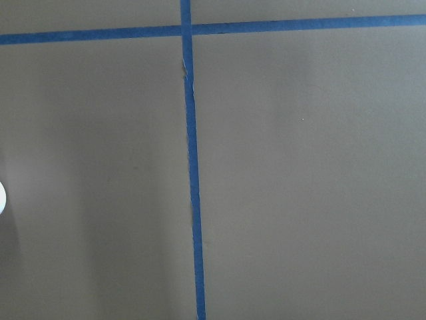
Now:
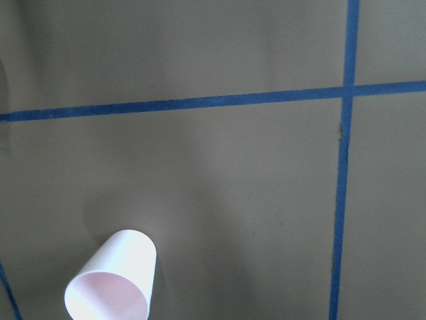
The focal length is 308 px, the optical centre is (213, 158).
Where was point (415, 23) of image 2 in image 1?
out of view
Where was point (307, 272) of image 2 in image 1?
[166, 226]
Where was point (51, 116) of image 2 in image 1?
out of view
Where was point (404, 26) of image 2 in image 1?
out of view
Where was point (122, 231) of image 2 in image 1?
out of view
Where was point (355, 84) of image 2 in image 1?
[191, 23]
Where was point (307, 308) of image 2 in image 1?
[171, 271]
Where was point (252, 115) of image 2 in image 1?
[100, 50]
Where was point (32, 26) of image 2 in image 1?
out of view
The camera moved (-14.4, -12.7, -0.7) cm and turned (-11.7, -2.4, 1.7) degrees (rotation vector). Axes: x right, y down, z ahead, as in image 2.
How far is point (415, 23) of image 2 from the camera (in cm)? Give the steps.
Match in image 1: out of view, so can't triangulate
Depth by eye: about 26.3 cm
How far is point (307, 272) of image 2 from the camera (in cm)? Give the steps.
Match in image 1: (166, 226)
Lens distortion: small
Without the rotation = (166, 226) rotated by (11.7, 2.4, -1.7) degrees = (181, 163)
Shift in x = 181 - 307 = -126 px
Pixels from centre = 181 - 213 = -32 px
Depth = (focal length * move right - pixels from centre * move ahead) / shift = (308 * (-14.4) - (-32) * (-0.7)) / (-126) = (-4435.2 - 22.4) / (-126) = -4457.6 / (-126) = 35.4 cm
